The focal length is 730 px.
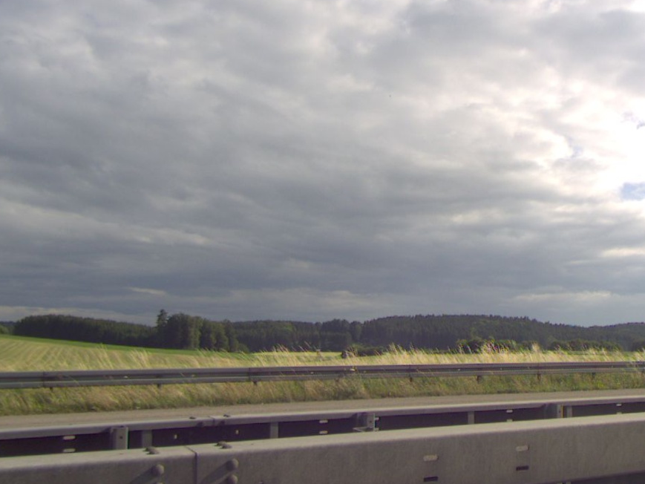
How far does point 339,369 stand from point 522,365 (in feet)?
17.6

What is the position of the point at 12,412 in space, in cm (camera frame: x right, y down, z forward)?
(-528, 285, 1322)

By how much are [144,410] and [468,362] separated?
28.5 ft

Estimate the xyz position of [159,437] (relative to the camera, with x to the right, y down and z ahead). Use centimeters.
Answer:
(-215, 254, 999)

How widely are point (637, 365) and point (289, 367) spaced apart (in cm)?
1109

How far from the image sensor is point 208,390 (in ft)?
51.5

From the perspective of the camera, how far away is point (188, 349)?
54.8 feet

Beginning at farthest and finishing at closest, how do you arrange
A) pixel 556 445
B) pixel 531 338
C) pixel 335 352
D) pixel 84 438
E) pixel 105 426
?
pixel 531 338
pixel 335 352
pixel 105 426
pixel 84 438
pixel 556 445

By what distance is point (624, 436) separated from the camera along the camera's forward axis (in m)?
10.0

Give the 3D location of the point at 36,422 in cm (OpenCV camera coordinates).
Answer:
(-429, 266, 1161)

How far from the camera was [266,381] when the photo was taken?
16300 millimetres

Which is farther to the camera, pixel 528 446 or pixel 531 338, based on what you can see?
pixel 531 338

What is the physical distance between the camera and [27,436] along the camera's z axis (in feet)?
33.5

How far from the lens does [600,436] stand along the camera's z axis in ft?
32.6

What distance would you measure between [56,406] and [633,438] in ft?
33.9

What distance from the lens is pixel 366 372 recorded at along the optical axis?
57.8 ft

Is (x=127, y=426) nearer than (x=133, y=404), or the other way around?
(x=127, y=426)

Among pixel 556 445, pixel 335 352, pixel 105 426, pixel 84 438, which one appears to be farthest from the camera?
pixel 335 352

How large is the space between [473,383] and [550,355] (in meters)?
3.80

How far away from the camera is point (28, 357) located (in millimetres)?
15382

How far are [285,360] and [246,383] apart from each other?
1016 mm

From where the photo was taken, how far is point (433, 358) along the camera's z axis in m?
17.9

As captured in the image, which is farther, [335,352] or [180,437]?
[335,352]
